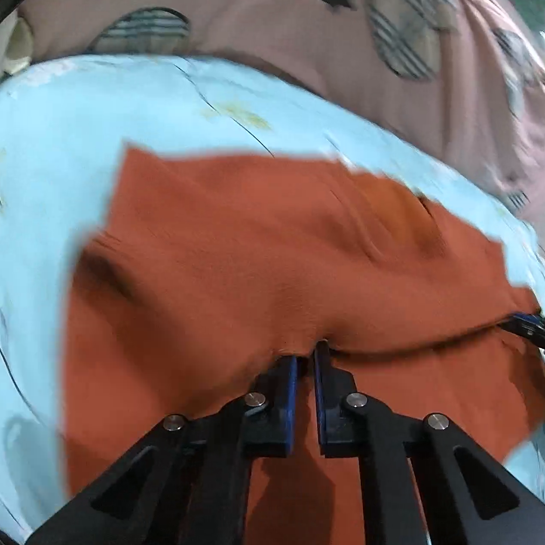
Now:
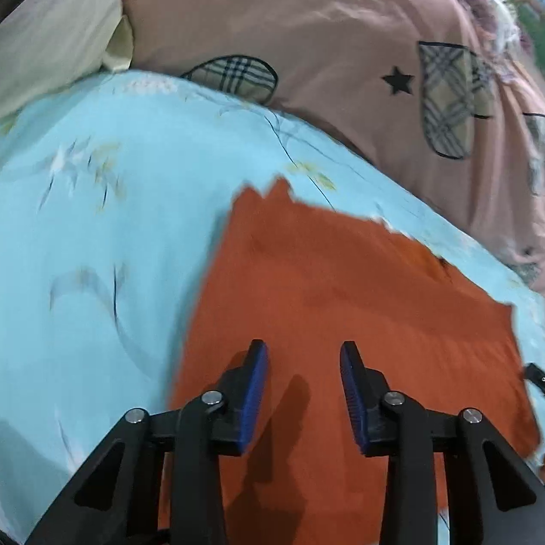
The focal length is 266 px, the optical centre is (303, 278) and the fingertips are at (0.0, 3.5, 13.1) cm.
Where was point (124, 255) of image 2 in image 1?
[5, 281]
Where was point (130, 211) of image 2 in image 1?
[12, 224]
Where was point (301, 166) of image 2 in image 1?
[222, 109]
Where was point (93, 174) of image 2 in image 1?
out of view
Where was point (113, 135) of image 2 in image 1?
out of view
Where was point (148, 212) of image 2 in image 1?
[25, 217]
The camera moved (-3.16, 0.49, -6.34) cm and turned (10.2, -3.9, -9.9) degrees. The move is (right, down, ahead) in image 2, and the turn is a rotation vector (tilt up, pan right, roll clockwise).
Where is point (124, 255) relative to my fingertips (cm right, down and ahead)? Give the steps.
Match in image 1: (5, 281)
Lens distortion: too large to triangulate
Depth ≈ 14.2 cm
Right of the camera ≈ -11.5 cm
Down from the camera ≈ -1.5 cm
From the fingertips = (right, down, depth) - fingertips = (-11.5, -1.5, 14.2) - (0.0, 3.5, 13.1) = (-11.5, -5.0, 1.1) cm
Between the fingers? no
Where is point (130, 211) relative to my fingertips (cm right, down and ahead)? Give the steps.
Match in image 1: (12, 224)
Lens distortion: too large to triangulate
Depth ≈ 15.6 cm
Right of the camera ≈ -12.4 cm
Down from the camera ≈ -4.8 cm
From the fingertips = (right, down, depth) - fingertips = (-12.4, -4.8, 15.6) - (0.0, 3.5, 13.1) = (-12.4, -8.3, 2.5) cm
Between the fingers? no
